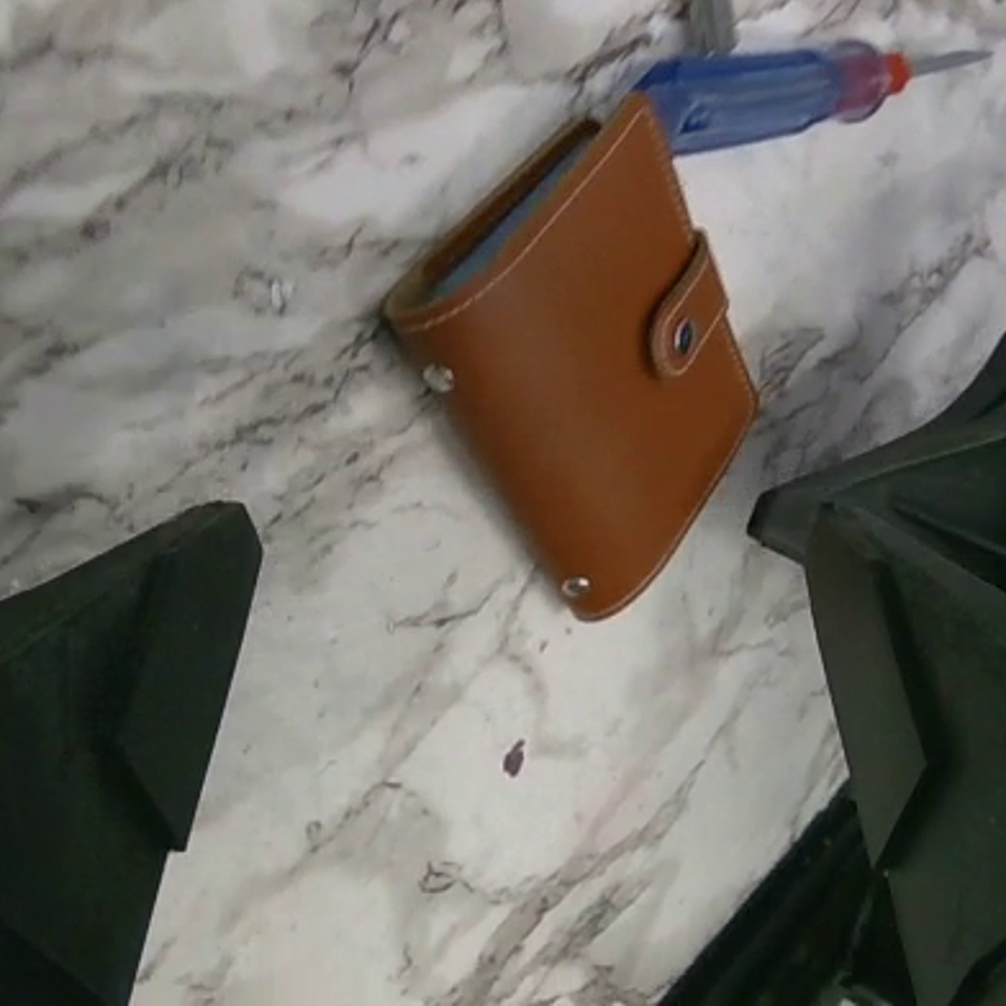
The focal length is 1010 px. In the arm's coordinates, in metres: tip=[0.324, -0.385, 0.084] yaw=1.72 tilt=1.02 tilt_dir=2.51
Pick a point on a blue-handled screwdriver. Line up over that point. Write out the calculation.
Blue-handled screwdriver: at (745, 96)
Where the gripper would land: (284, 454)
Error right in the picture ≈ 0.119 m
Error up in the picture ≈ 0.070 m
Picture right, in the arm's axes = (cos(yaw), sin(yaw)) = (cos(1.72), sin(1.72)) = (-0.149, 0.989)
Picture up, in the arm's axes = (-sin(yaw), cos(yaw)) = (-0.989, -0.149)
Move = error right × picture right + error up × picture up = 0.119 × (-0.149, 0.989) + 0.070 × (-0.989, -0.149) = (-0.087, 0.107) m
Target = tip + move = (0.324, -0.385) + (-0.087, 0.107) = (0.237, -0.278) m
Distance to move = √((-0.087)² + 0.107²) = 0.138 m
Already lined up (within 0.02 m)? 0.138 ≥ 0.02, so no
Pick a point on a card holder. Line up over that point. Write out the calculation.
Card holder: at (568, 327)
Where the gripper would land: (284, 454)
Error right in the picture ≈ 0.055 m
Error up in the picture ≈ 0.020 m
Picture right, in the arm's axes = (cos(yaw), sin(yaw)) = (cos(1.72), sin(1.72)) = (-0.149, 0.989)
Picture up, in the arm's axes = (-sin(yaw), cos(yaw)) = (-0.989, -0.149)
Move = error right × picture right + error up × picture up = 0.055 × (-0.149, 0.989) + 0.020 × (-0.989, -0.149) = (-0.028, 0.051) m
Target = tip + move = (0.324, -0.385) + (-0.028, 0.051) = (0.296, -0.334) m
Distance to move = √((-0.028)² + 0.051²) = 0.058 m
Already lined up (within 0.02 m)? 0.058 ≥ 0.02, so no
